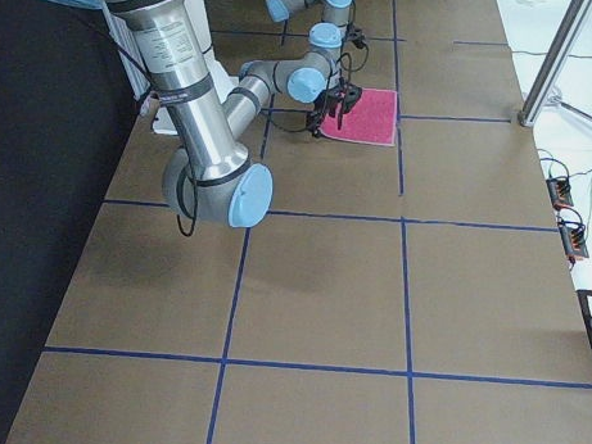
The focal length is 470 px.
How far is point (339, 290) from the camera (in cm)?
111.8
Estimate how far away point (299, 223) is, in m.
1.228
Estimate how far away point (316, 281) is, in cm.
113.3
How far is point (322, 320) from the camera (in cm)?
107.5
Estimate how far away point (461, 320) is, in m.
1.077
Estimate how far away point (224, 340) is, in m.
1.046
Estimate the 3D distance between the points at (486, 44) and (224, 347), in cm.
138.3
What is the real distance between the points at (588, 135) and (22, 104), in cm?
163.9
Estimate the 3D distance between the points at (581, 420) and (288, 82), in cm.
94.9
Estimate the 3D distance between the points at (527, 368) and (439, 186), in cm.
52.3
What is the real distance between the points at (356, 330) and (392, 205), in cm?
37.3
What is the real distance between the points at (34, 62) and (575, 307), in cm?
135.0
